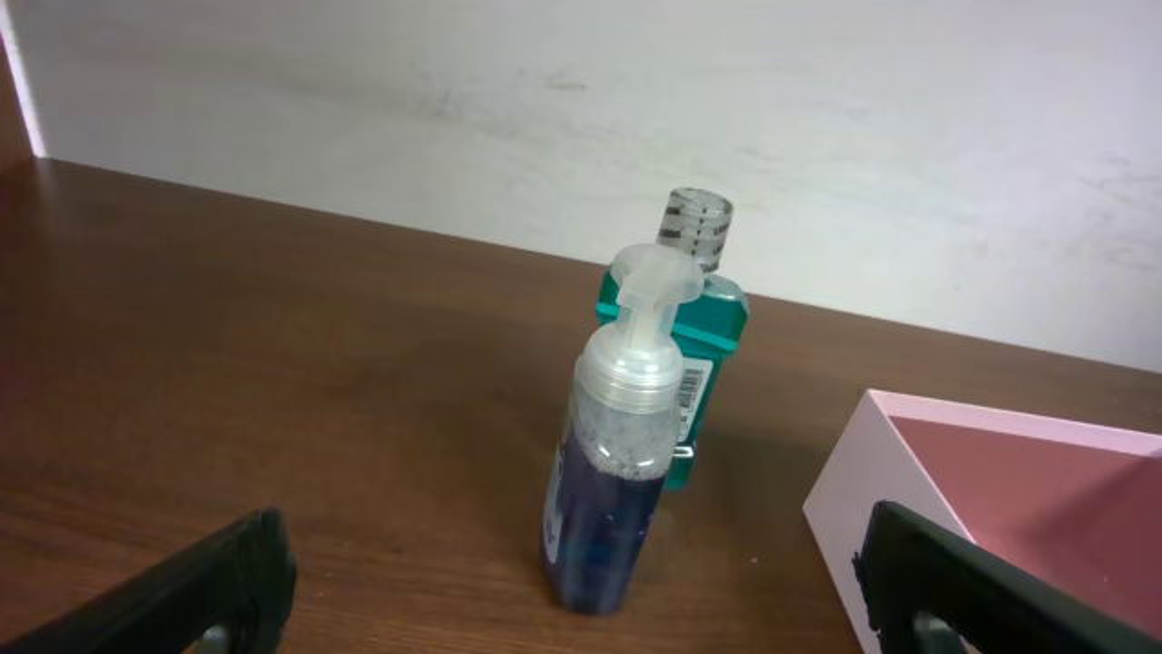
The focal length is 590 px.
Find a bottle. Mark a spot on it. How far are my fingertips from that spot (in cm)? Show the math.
Where the fingertips would meet: at (576, 537), depth ≈ 9.5 cm
Bottle: at (614, 451), depth ≈ 23.0 cm
Forward = object depth − fingertip depth = 23.0 − 9.5 = 13.5 cm
Right of the fingertips ≈ 1.3 cm
Down from the fingertips ≈ 1.4 cm
Total distance = √(forward² + right² + down²) = √(13.5² + 1.3² + 1.4²) = 13.6 cm
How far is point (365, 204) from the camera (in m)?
0.61
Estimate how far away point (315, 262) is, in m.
0.52
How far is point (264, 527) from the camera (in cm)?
8.7
